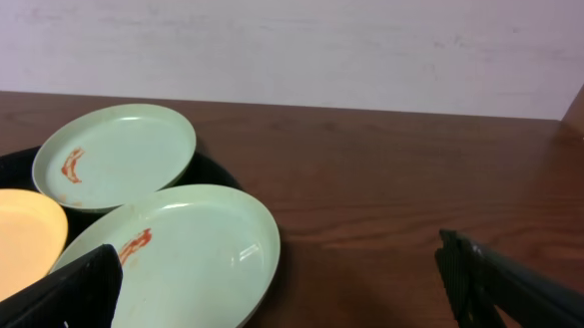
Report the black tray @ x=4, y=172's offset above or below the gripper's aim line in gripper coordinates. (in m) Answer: down 0.115 meters
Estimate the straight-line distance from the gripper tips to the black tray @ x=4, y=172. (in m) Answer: 0.426 meters
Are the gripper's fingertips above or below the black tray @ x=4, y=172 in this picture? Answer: below
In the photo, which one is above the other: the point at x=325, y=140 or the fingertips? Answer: the point at x=325, y=140
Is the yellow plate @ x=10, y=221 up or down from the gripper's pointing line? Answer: down
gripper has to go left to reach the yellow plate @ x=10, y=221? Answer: yep
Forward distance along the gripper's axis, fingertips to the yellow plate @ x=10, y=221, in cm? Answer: 18.7 centimeters
